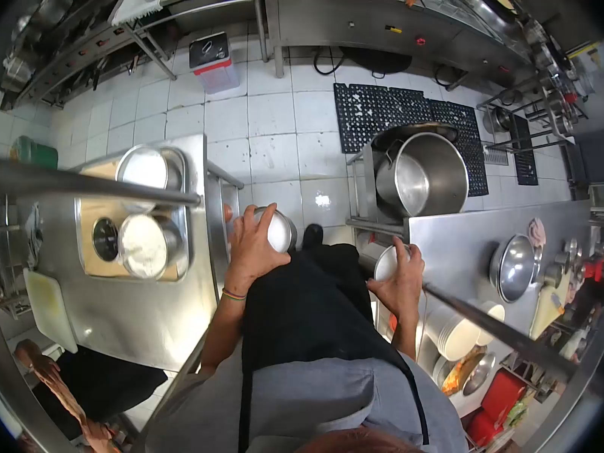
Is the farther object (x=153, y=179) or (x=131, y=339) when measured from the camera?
(x=131, y=339)

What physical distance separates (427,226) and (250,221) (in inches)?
17.93

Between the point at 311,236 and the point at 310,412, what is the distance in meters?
1.199

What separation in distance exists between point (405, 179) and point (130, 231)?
1.114 m

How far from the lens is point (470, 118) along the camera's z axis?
4.483ft

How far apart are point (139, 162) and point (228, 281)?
0.340m

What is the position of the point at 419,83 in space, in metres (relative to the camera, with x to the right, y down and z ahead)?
(0.879, -1.041, 1.319)

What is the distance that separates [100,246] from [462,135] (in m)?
2.147

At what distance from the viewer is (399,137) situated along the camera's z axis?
2.548 ft

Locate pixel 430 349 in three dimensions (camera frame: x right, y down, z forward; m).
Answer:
(0.414, 0.397, 0.586)

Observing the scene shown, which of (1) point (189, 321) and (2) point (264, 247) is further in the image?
(1) point (189, 321)

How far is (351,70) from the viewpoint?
1281 millimetres

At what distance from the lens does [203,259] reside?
54.7 cm

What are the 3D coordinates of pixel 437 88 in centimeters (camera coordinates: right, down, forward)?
(104.8, -104.1, 132.1)

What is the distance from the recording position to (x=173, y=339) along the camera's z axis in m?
0.553

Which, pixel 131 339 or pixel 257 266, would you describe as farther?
pixel 131 339

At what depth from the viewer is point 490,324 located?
0.282 meters

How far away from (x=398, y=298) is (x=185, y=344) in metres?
0.588

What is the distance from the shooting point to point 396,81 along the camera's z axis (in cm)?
130.5

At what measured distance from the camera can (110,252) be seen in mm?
493

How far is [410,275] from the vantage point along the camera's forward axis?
16.45 inches
